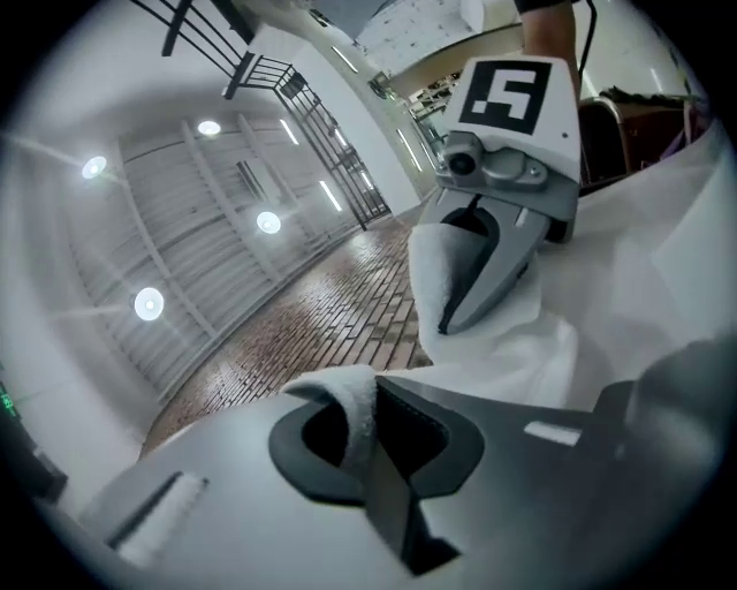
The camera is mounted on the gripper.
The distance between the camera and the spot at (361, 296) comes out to 36.2in.
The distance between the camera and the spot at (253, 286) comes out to 133.4in.
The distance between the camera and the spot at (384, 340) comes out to 21.1in.
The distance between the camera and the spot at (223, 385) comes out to 36.2in.
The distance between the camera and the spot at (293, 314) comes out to 53.7in.
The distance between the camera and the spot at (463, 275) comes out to 4.5in.
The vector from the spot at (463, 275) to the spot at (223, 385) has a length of 58.8in.
